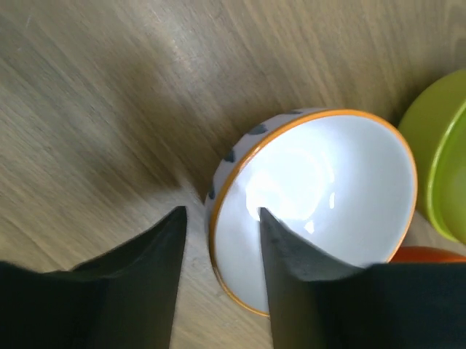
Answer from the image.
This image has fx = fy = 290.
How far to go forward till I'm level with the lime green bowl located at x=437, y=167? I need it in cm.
1.5 centimeters
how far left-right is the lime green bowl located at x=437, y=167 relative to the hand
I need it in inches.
4.3 inches right
